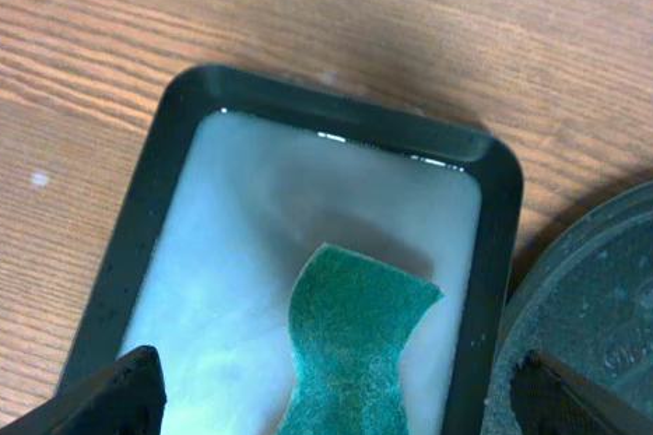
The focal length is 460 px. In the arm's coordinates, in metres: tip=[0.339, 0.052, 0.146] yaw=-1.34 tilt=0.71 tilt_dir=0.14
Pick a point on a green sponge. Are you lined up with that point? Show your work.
Green sponge: at (360, 302)
Spot straight below the gripper: (316, 347)
Error right in the picture: about 0.020 m
Error up in the picture: about 0.021 m
Picture right, in the arm's axes = (cos(yaw), sin(yaw)) = (cos(-1.34), sin(-1.34)) = (0.229, -0.973)
Picture up, in the arm's axes = (-sin(yaw), cos(yaw)) = (0.973, 0.229)
Move = error right * picture right + error up * picture up = 0.020 * (0.229, -0.973) + 0.021 * (0.973, 0.229) = (0.025, -0.015) m
Goal = tip + move = (0.339, 0.052) + (0.025, -0.015) = (0.364, 0.037) m
Length of the move = sqrt(0.025^2 + (-0.015)^2) = 0.029 m
Lined up (within 0.02 m)? 0.029 >= 0.02, so no
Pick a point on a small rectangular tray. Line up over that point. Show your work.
Small rectangular tray: at (214, 87)
Spot straight below the gripper: (316, 347)
Error right in the picture: about -0.058 m
Error up in the picture: about 0.135 m
Picture right, in the arm's axes = (cos(yaw), sin(yaw)) = (cos(-1.34), sin(-1.34)) = (0.229, -0.973)
Picture up, in the arm's axes = (-sin(yaw), cos(yaw)) = (0.973, 0.229)
Move = error right * picture right + error up * picture up = -0.058 * (0.229, -0.973) + 0.135 * (0.973, 0.229) = (0.118, 0.087) m
Goal = tip + move = (0.339, 0.052) + (0.118, 0.087) = (0.457, 0.139) m
Length of the move = sqrt(0.118^2 + 0.087^2) = 0.147 m
Lined up before the move (within 0.02 m)? 0.147 >= 0.02, so no
